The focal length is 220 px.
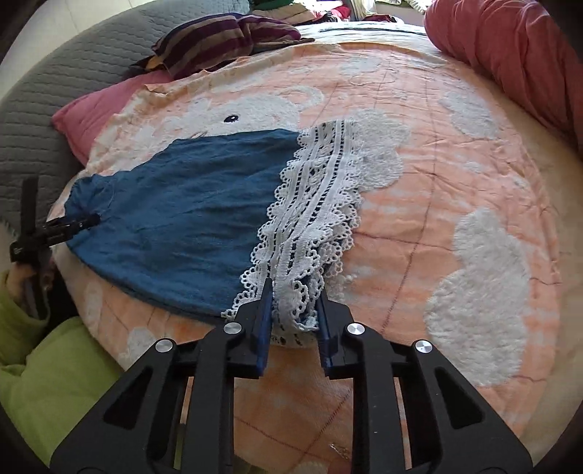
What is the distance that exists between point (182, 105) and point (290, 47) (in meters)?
0.343

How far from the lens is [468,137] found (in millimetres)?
188

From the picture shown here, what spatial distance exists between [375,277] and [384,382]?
3.41 inches

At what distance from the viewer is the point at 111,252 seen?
195 mm

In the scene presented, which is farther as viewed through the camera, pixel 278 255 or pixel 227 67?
pixel 227 67

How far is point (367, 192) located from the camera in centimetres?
17.6

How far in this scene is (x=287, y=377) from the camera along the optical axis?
10.9cm

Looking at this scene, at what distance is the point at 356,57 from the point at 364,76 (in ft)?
0.497

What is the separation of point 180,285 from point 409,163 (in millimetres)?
225

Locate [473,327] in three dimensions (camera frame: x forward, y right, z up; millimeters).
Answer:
(93, 111, -58)

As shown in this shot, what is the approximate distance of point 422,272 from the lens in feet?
0.406

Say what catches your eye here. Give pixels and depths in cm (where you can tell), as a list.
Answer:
- pants (182, 218): 19.0 cm
- lace hem (313, 204)
- green sleeve (47, 382)

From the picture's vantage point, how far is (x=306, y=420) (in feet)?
0.302

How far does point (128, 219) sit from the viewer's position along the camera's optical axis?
22.6cm

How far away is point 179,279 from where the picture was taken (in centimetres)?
15.6

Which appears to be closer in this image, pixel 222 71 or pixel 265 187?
pixel 265 187

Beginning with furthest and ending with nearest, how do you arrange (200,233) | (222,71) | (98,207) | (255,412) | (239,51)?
(239,51) → (222,71) → (98,207) → (200,233) → (255,412)

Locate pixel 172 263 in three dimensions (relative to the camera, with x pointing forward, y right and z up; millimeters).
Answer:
(166, -97, -25)
